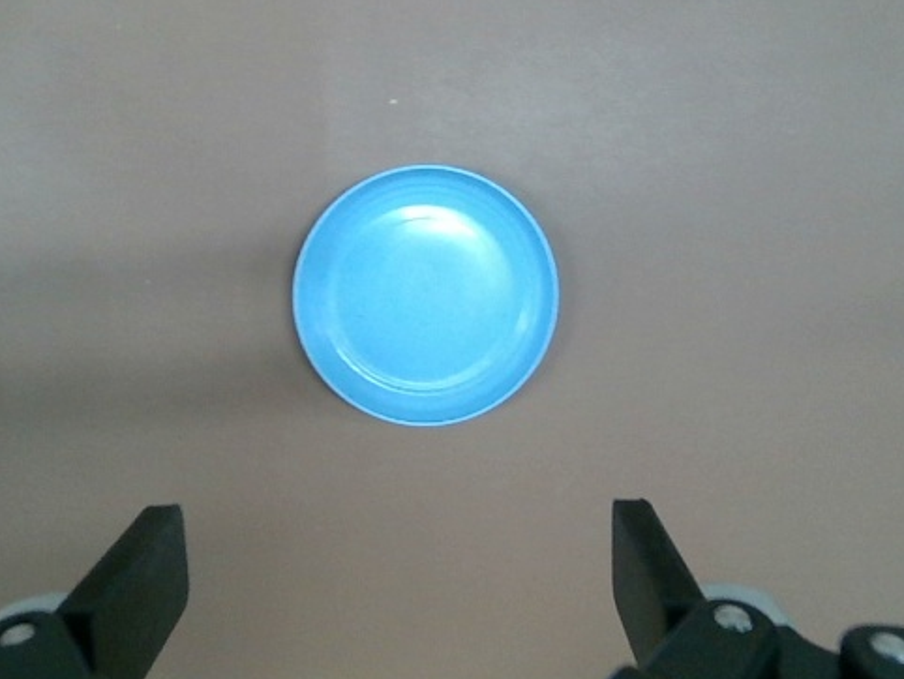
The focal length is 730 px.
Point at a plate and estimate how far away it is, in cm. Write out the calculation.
Pixel: (424, 280)
Opposite edges: (293, 295), (557, 295)
Size in the image = 557 - 293 = 264 px
Physical size: about 19.7 cm
Depth = focal length * physical size / size in the image = 730 * 19.7 / 264 = 54.5 cm
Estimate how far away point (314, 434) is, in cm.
56.8
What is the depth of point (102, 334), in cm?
55.1
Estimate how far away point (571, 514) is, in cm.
58.6
